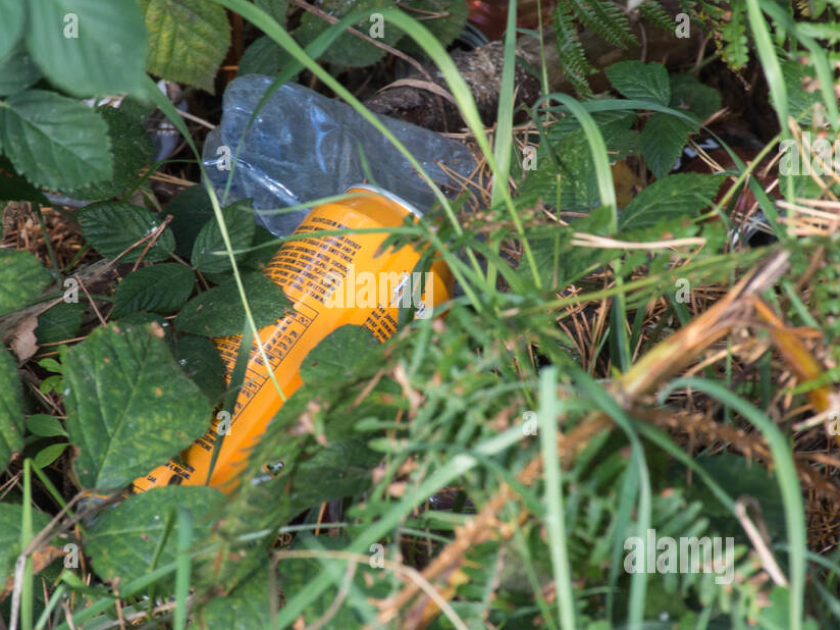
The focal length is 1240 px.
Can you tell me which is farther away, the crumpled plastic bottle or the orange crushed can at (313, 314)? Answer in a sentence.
From the camera's viewpoint, the farther of the crumpled plastic bottle and the orange crushed can at (313, 314) is the crumpled plastic bottle.
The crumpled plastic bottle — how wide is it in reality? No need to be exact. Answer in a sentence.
The span of the crumpled plastic bottle from edge to edge is 0.06 m.
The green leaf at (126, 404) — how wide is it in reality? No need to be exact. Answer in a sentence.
The green leaf at (126, 404) is roughly 0.05 m across.
